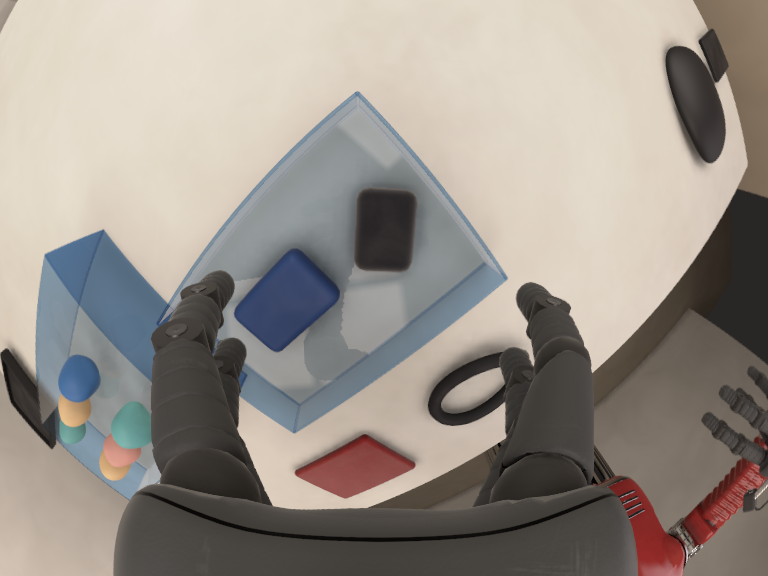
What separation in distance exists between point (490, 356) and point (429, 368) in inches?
2.63

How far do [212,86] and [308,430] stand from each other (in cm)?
39.0

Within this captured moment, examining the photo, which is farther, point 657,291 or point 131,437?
point 657,291

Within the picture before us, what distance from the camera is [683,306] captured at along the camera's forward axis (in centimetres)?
137.2

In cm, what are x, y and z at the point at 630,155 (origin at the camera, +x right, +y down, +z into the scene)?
(27.9, -15.0, 22.4)

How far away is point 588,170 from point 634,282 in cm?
17.6

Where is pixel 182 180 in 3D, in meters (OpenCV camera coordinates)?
(-0.183, -0.097, 0.209)

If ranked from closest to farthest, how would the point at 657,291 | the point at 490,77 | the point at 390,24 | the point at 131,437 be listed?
the point at 390,24
the point at 490,77
the point at 131,437
the point at 657,291

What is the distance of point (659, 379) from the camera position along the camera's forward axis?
4.328ft

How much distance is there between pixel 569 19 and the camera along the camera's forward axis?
164mm

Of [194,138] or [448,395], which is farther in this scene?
[448,395]

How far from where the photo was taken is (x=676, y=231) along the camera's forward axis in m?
0.264

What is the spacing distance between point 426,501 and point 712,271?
302.9 cm

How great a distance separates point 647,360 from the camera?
1.486 m

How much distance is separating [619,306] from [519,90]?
29.4cm

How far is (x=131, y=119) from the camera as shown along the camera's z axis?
17.6cm

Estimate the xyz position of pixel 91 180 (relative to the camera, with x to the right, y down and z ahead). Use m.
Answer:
(-0.321, -0.118, 0.190)

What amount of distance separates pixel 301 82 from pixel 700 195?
559 millimetres

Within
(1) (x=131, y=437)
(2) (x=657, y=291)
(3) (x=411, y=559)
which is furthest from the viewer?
(2) (x=657, y=291)

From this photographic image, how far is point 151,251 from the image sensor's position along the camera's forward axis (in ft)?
0.757

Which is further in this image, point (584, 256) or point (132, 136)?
point (584, 256)

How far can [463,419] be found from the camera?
32.2cm

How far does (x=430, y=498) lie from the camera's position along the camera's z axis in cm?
185.9
